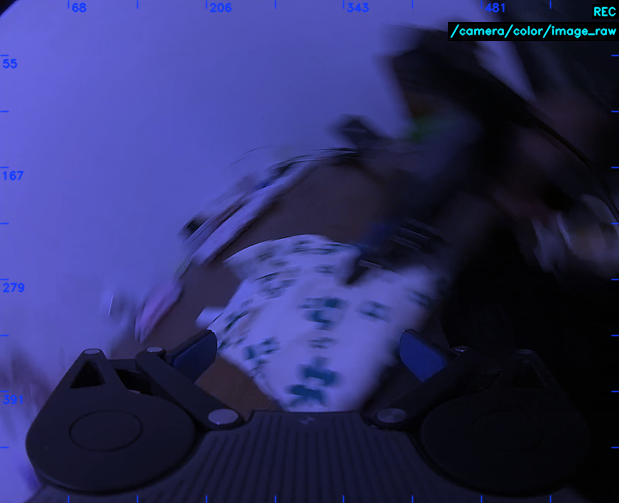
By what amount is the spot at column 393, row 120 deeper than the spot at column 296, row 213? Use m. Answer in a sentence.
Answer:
Depth-wise, the spot at column 393, row 120 exceeds the spot at column 296, row 213 by 0.523 m.
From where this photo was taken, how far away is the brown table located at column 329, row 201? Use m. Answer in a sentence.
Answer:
The estimated depth of the brown table located at column 329, row 201 from the camera is 0.454 m.
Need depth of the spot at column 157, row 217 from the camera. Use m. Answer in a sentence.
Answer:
The picture puts the spot at column 157, row 217 at a depth of 0.749 m.
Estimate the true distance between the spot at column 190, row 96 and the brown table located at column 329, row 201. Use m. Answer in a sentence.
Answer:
Taking depth into account, the spot at column 190, row 96 and the brown table located at column 329, row 201 are 0.623 m apart.
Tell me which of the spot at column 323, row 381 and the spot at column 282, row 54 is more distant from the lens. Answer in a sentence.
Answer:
Between the spot at column 282, row 54 and the spot at column 323, row 381, the one that lies farther from the camera is the spot at column 282, row 54.
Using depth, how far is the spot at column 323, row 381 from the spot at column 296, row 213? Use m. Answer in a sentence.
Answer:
The spot at column 296, row 213 lies at a distance from the spot at column 323, row 381 of about 0.383 m.
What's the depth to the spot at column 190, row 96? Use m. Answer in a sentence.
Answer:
From where the picture was taken, the spot at column 190, row 96 is about 0.721 m away.
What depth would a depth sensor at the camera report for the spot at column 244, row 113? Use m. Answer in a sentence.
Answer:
From where the picture was taken, the spot at column 244, row 113 is about 0.809 m away.
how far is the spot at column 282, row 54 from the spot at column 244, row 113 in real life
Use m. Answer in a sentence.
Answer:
Measured in 3D, the distance from the spot at column 244, row 113 to the spot at column 282, row 54 is 0.277 m.
